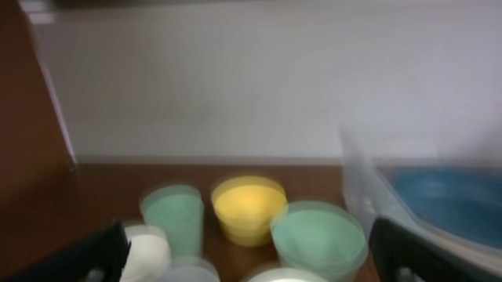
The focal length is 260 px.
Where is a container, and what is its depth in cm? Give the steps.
Pixel: (171, 207)
Edges: (145, 220), (202, 220)
Span in the image = 202 - 145 = 57 px
True span ~ 7.5 cm
Distance from the camera = focal length * true span / span in the image = 260 * 7.5 / 57 = 34.2 cm
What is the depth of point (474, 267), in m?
0.060
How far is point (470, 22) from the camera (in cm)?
50.9
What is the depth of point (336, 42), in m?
0.546
